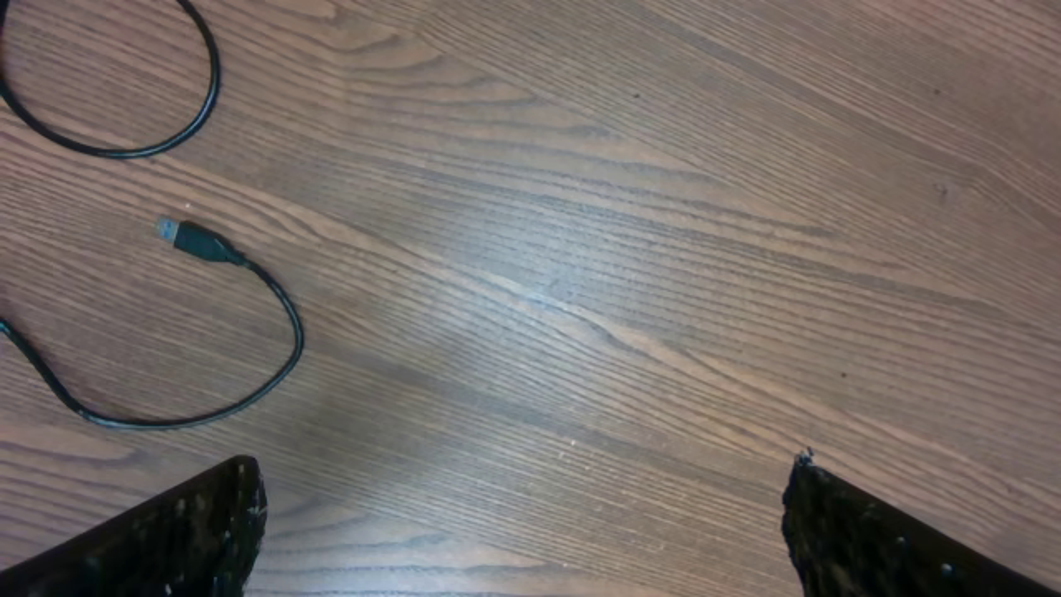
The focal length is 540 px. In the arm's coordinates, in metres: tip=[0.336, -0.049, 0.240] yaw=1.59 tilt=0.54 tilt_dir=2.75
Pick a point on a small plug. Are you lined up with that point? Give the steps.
Small plug: pixel (193, 239)
Where the gripper would land: (438, 365)
Offset right in the picture ≈ -0.137 m
Offset up in the picture ≈ 0.072 m
Picture right, in the arm's axes = (cos(yaw), sin(yaw)) = (cos(1.59), sin(1.59)) = (-0.019, 1.000)
Picture up, in the arm's axes = (-sin(yaw), cos(yaw)) = (-1.000, -0.019)
Move = offset right × picture right + offset up × picture up = -0.137 × (-0.019, 1.000) + 0.072 × (-1.000, -0.019) = (-0.069, -0.138) m
New position = tip + move = (0.336, -0.049) + (-0.069, -0.138) = (0.267, -0.187) m
Length of the move = √((-0.069)² + (-0.138)²) = 0.154 m
Lined up (within 0.02 m)? 0.154 ≥ 0.02, so no
